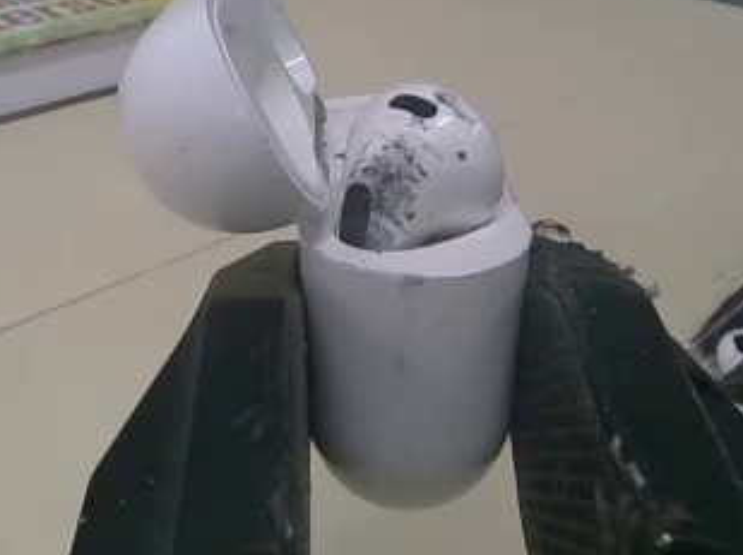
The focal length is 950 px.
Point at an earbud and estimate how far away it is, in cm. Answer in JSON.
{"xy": [419, 157], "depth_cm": 7.6}
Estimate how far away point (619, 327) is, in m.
0.072
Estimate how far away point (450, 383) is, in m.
0.078
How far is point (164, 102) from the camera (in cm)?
7.2
